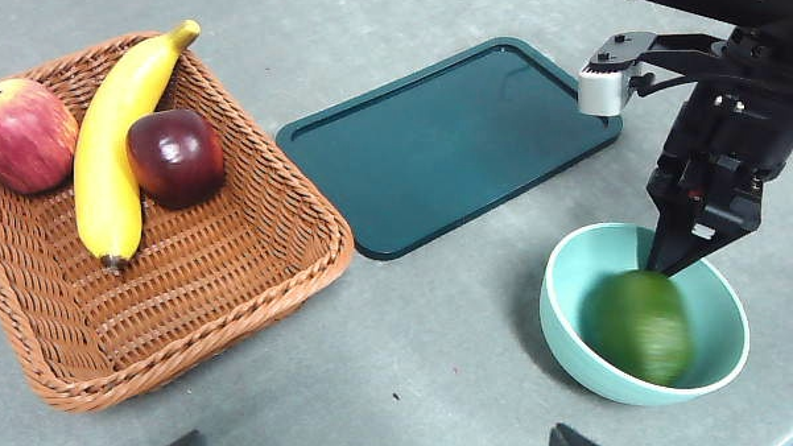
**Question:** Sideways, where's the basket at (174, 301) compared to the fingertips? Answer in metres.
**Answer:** 0.138 m to the left

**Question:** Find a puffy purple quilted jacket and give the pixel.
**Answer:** There isn't a puffy purple quilted jacket in this view.

